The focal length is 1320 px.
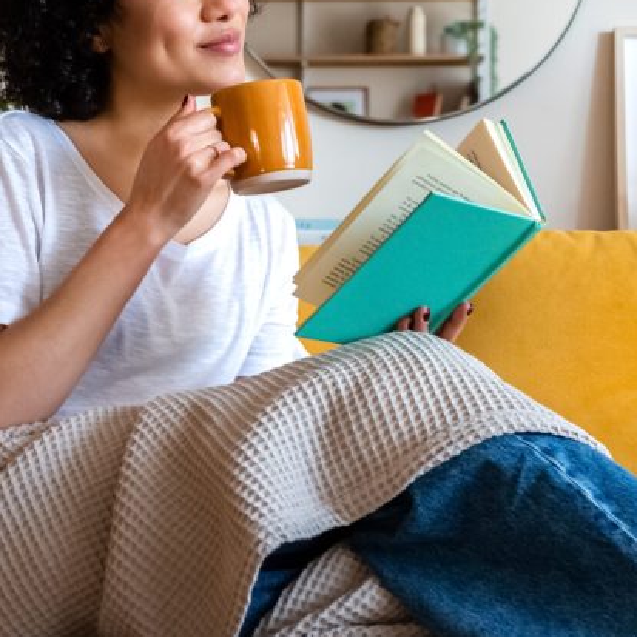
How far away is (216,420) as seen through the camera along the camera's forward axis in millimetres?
1123

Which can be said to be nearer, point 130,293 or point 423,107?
point 130,293

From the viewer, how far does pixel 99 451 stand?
3.81 feet

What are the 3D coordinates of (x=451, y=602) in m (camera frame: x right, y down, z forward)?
(0.11, 0.23, 1.06)

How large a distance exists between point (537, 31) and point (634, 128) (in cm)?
25

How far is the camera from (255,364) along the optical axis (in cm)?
154

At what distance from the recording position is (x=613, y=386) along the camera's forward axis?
1662 millimetres

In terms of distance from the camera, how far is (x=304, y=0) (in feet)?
7.68

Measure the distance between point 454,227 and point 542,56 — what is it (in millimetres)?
1225

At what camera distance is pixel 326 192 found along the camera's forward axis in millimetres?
2407

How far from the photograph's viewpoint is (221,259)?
1.49 metres

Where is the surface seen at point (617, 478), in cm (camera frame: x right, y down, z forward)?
(24, 13, 106)

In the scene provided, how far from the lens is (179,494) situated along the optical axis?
1127mm

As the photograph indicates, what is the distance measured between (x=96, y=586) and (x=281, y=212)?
23.4 inches

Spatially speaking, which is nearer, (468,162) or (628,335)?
(468,162)

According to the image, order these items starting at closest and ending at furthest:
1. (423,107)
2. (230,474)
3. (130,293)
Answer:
1. (230,474)
2. (130,293)
3. (423,107)

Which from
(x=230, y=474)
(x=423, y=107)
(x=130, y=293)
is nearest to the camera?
(x=230, y=474)

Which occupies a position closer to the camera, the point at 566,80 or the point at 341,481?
the point at 341,481

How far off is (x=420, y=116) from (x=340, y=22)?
8.6 inches

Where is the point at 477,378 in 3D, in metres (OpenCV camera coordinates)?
(0.13, 0.05, 1.12)

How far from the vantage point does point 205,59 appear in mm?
1442

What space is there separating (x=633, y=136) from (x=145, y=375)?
129cm

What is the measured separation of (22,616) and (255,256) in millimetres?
529
